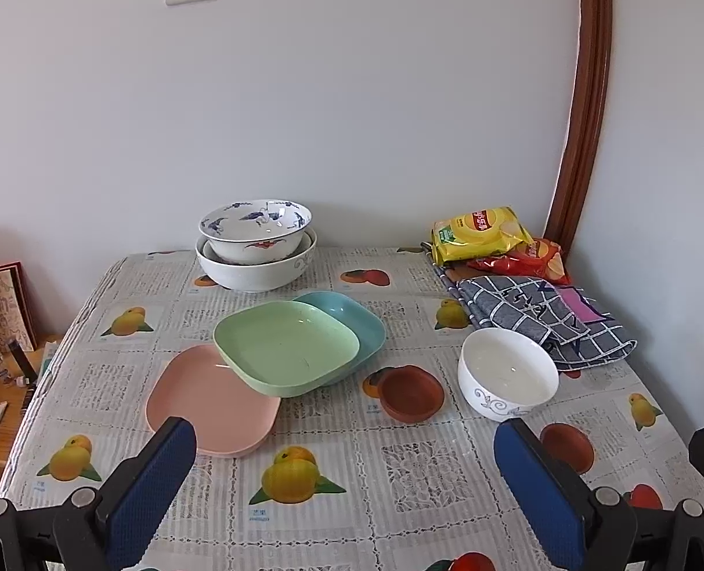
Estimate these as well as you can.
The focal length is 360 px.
> Point <69, 439> and point <290, 414>: distance (cm)?
26.5 centimetres
> Could you check which is nearer to the camera, point <69, 439> or point <103, 324>?
point <69, 439>
> So how far away from us is point <378, 357> in this picture (cm)?
44.6 centimetres
> How much distance separates the camera from point <183, 379> (cm)?
36.6 centimetres
